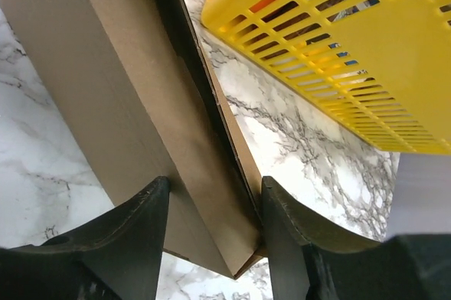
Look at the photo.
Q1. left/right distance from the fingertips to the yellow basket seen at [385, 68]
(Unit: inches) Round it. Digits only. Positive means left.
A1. -6

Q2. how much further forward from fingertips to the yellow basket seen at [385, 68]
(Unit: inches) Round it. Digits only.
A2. 6

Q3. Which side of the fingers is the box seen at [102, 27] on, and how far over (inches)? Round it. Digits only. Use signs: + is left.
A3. +2

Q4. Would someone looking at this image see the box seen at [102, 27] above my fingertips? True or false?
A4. True.

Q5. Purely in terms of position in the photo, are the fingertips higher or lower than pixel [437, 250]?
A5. Higher.

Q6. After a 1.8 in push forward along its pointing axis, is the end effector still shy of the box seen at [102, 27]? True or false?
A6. False.

